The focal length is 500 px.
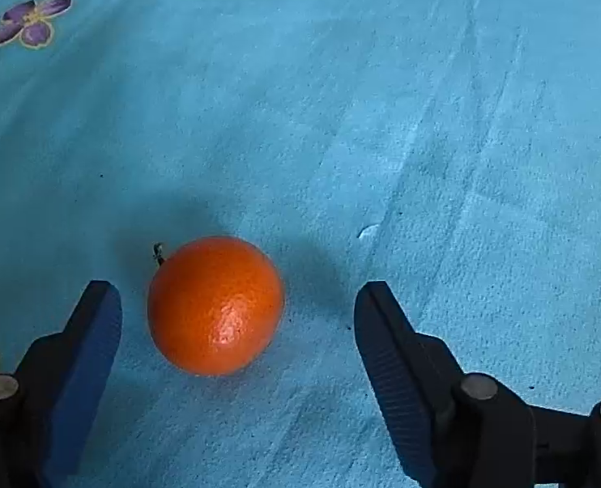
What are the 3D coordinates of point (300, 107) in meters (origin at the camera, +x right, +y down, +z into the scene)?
(0.001, -0.048, 0.170)

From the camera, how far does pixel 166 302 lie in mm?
112

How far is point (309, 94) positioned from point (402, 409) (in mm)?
120

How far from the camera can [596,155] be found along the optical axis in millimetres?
160

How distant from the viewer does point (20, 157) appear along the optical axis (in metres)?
0.158

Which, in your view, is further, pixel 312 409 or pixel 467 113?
pixel 467 113

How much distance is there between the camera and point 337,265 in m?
0.143

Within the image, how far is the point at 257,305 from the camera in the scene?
0.116 metres

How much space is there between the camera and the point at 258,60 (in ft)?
0.594

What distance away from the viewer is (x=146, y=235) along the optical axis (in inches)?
5.75

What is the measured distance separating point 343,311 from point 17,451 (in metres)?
0.092

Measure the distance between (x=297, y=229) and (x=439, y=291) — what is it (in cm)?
4.6

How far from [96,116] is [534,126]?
0.163 meters

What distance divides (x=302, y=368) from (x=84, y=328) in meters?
0.058

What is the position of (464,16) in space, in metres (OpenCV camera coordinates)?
(0.075, -0.096, 0.194)

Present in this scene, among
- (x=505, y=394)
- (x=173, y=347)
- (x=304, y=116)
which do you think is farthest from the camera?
(x=304, y=116)

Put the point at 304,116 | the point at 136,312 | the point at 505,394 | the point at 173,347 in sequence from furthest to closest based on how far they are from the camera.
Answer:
1. the point at 304,116
2. the point at 136,312
3. the point at 173,347
4. the point at 505,394

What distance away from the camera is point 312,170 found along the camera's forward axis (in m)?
0.158

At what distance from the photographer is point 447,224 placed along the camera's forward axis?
5.85 inches

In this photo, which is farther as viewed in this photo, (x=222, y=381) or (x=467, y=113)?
(x=467, y=113)

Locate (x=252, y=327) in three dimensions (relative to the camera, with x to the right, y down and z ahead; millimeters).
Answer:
(-11, 20, 116)

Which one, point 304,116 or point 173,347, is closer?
point 173,347

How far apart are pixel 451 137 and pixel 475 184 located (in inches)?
0.79
